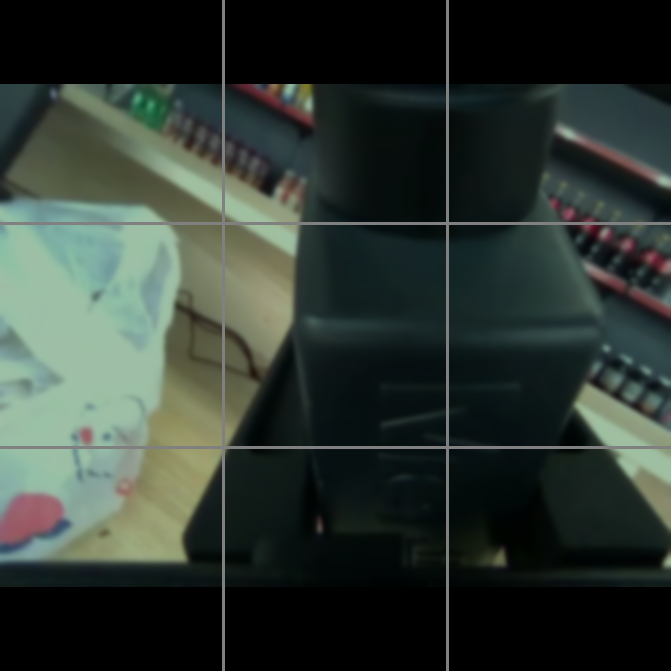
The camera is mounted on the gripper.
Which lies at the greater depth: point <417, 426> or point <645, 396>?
point <645, 396>
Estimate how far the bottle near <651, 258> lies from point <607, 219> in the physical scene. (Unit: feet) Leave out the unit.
0.7
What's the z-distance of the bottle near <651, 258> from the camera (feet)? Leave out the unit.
5.1
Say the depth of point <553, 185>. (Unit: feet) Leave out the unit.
5.5
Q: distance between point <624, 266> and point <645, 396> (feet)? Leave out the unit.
1.6
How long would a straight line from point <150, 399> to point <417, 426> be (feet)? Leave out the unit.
1.0
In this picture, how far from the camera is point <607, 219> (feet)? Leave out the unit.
5.4
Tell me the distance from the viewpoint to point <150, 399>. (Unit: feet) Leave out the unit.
1.1
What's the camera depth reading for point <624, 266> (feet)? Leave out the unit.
5.3
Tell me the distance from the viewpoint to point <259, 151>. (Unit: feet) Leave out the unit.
6.7
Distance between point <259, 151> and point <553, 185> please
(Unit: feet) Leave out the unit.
4.1
